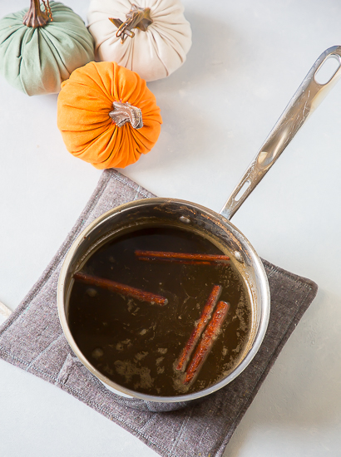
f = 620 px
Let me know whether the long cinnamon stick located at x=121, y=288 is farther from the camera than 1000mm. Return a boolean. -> False
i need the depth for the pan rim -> 430mm.
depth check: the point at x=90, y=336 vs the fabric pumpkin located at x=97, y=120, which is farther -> The fabric pumpkin located at x=97, y=120.
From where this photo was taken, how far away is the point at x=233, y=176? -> 616mm.
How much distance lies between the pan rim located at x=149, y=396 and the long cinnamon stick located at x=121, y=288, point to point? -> 90mm.
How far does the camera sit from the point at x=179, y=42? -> 606mm.
